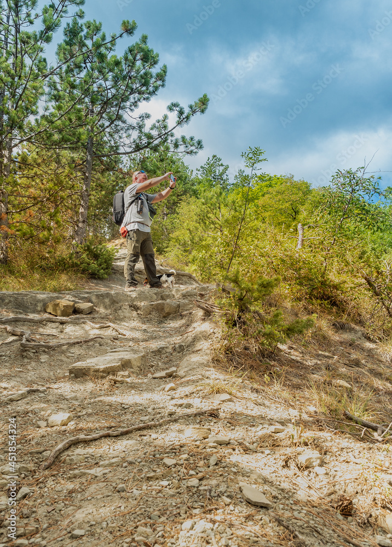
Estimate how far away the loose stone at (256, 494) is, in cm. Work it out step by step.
Edges: (239, 483), (273, 505)
True span ≈ 20.9 cm
Span in the image = √((273 - 239)² + (505 - 483)²) = 40 px
Focal length ≈ 320 px
Depth = focal length · true span / span in the image = 320 · 20.9 / 40 = 167.2 cm
